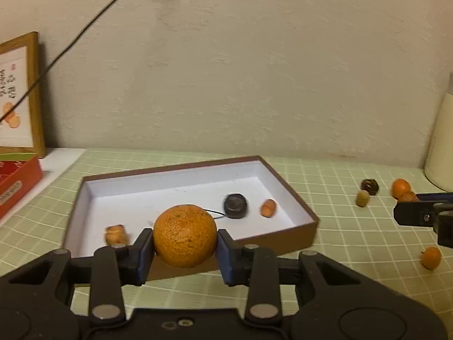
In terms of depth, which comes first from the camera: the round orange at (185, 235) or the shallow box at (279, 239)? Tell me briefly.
The round orange is nearer the lens.
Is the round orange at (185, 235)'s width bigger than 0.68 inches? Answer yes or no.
yes
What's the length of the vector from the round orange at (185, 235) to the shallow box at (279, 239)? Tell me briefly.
The distance is about 8.6 inches.
